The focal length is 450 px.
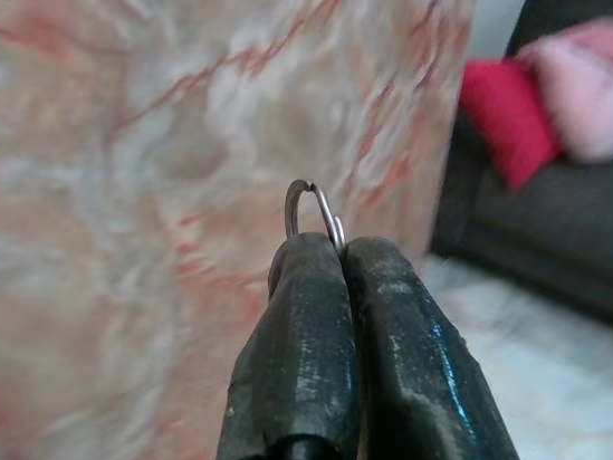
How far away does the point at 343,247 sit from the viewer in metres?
0.095

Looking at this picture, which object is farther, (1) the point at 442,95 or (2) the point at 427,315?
(1) the point at 442,95

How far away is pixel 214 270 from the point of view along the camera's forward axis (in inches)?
14.55

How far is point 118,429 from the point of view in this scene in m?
0.342

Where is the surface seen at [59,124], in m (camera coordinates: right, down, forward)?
(-0.124, -0.053, 0.224)

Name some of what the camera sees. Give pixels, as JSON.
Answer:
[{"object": "thin metal key ring", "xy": [313, 202]}]

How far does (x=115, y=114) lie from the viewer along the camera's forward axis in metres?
0.247

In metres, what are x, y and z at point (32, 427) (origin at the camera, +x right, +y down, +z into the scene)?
(-0.168, 0.121, 0.276)

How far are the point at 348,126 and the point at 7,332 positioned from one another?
35.3cm

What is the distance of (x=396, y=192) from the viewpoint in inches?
26.20

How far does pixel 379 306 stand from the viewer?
6.8 centimetres

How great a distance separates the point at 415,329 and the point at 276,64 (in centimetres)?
31.7

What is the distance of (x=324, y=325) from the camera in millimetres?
62

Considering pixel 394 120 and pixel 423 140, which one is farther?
pixel 423 140

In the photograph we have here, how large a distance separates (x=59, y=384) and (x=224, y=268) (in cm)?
14.6

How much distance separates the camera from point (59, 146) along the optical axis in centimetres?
22.8

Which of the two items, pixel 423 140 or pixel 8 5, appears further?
pixel 423 140

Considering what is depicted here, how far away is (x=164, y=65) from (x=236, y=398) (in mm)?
247
